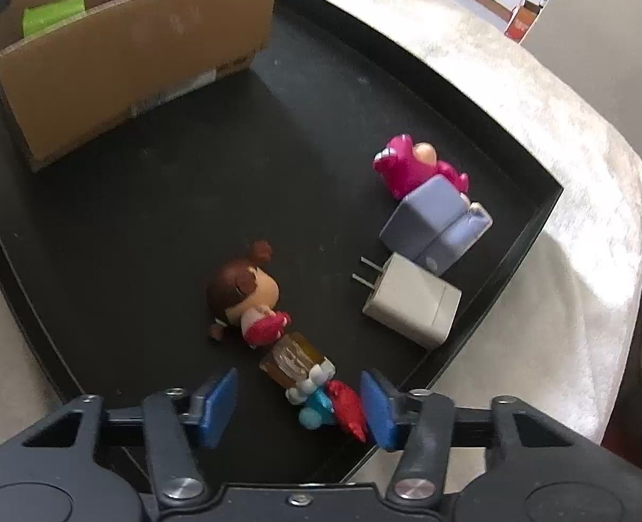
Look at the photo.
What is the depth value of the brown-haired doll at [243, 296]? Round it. 0.16 meters.
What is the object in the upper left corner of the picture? A cardboard box
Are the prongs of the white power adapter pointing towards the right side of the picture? No, the prongs of the power adapter point towards the left.
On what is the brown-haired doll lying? The brown-haired doll is lying on a black tray.
